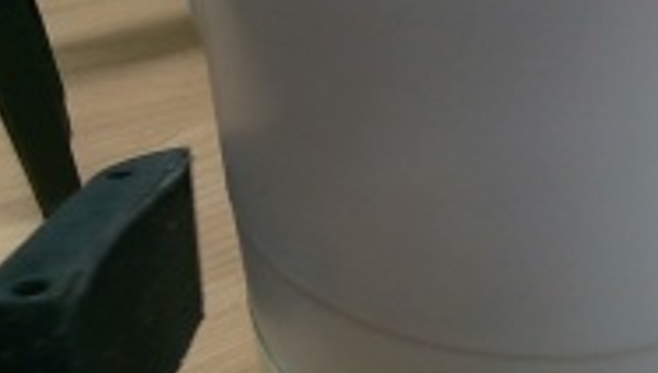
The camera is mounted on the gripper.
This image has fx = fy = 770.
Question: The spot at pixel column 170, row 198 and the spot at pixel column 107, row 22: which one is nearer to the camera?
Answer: The spot at pixel column 170, row 198.

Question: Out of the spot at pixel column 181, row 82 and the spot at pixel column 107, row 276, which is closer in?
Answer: The spot at pixel column 107, row 276.

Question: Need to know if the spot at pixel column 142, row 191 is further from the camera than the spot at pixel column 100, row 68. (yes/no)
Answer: No.

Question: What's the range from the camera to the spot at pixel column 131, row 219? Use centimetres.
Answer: Around 7.9 centimetres.

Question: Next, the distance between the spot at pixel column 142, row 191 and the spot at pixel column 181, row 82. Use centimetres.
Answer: Around 22.3 centimetres.

